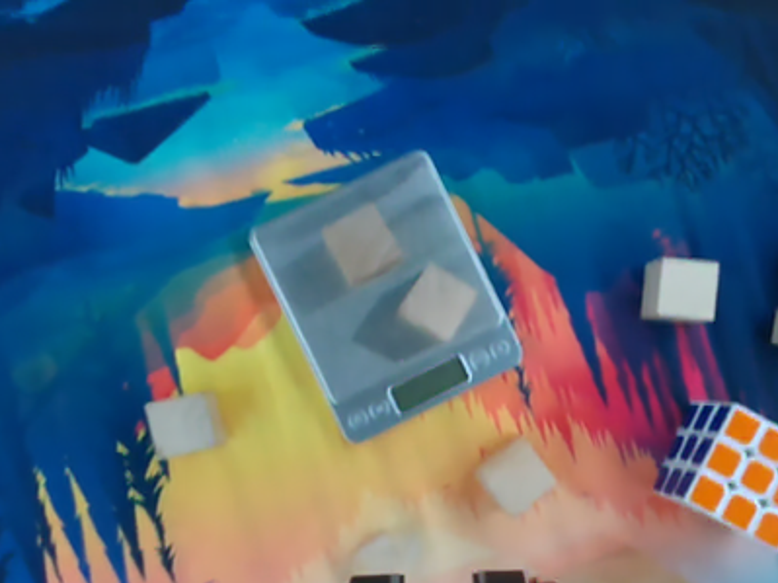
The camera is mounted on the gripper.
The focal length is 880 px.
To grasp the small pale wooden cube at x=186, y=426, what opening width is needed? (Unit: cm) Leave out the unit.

3.4

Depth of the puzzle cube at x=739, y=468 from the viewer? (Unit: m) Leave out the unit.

0.441

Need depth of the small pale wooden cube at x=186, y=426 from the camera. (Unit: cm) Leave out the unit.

44.1

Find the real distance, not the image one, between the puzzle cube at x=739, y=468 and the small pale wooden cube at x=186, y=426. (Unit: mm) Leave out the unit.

278

